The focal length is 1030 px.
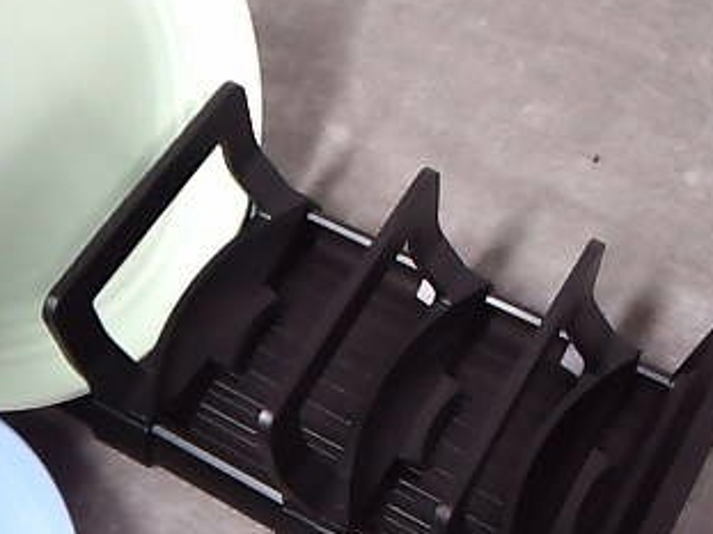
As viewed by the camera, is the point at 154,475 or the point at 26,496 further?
the point at 154,475

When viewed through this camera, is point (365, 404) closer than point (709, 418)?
No

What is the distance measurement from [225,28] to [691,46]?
0.211 metres

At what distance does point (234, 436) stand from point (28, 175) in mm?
113

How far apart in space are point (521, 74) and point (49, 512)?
0.269m

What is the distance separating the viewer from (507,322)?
37.3 cm

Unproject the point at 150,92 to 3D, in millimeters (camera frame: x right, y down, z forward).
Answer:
(-76, -64, 385)

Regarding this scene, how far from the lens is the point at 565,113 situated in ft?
1.464

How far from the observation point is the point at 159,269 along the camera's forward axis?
382 mm

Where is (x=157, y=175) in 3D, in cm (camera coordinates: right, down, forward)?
(-6.3, -2.9, 33.0)

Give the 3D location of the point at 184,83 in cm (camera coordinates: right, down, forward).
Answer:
(-6.4, -6.8, 38.8)

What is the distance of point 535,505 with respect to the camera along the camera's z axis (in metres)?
0.329

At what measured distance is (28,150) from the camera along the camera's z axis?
1.144 ft

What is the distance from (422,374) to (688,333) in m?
0.105

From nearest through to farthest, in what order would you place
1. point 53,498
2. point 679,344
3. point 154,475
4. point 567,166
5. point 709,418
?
point 709,418
point 53,498
point 154,475
point 679,344
point 567,166

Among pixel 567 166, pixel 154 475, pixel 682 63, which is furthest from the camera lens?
pixel 682 63

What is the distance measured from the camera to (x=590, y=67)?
0.460 metres

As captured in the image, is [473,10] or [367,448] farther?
[473,10]

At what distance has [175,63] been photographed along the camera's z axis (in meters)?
0.385

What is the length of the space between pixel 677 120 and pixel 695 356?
0.153m

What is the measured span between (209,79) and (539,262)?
143 mm

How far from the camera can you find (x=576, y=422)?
0.342 m

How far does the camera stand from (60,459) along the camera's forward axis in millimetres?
361
